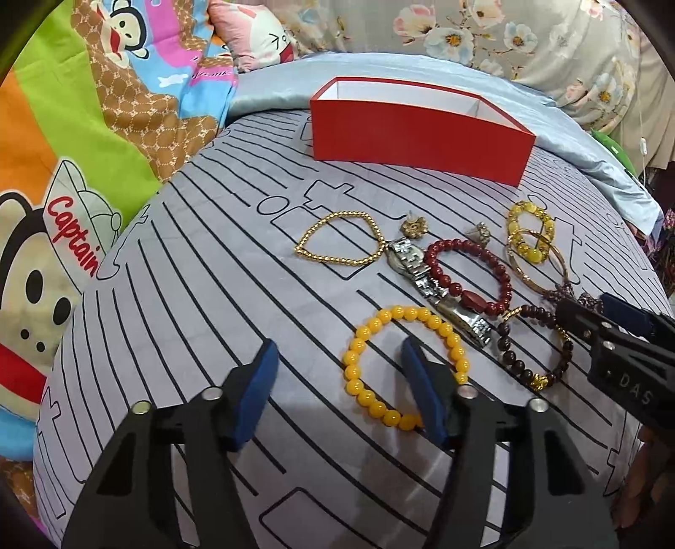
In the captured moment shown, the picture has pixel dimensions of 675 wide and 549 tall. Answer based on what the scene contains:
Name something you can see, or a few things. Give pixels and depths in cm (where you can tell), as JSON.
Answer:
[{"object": "striped grey bedspread", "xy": [202, 270], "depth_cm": 15.5}, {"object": "red bead bracelet", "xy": [468, 275]}, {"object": "yellow bead bracelet", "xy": [404, 362]}]

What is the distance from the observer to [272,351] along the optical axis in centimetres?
10.8

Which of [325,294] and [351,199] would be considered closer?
[325,294]

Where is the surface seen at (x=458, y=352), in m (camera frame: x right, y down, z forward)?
(0.061, 0.039, 0.116)

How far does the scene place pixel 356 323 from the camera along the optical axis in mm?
133

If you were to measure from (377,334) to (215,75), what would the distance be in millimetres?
613

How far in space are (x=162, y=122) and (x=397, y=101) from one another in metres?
0.37

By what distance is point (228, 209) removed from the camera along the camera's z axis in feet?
0.64

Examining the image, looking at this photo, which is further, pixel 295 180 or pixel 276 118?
pixel 276 118

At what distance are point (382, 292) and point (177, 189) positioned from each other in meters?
0.23

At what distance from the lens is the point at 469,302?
0.13 meters

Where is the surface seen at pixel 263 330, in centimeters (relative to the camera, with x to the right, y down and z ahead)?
(-3.9, 3.0, 13.0)

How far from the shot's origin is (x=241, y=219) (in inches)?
7.28

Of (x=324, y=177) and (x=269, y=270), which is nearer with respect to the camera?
(x=269, y=270)

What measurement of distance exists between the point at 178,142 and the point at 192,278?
0.32 metres

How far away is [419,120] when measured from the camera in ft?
0.64

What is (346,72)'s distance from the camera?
1.595 feet

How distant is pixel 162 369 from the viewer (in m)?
0.11
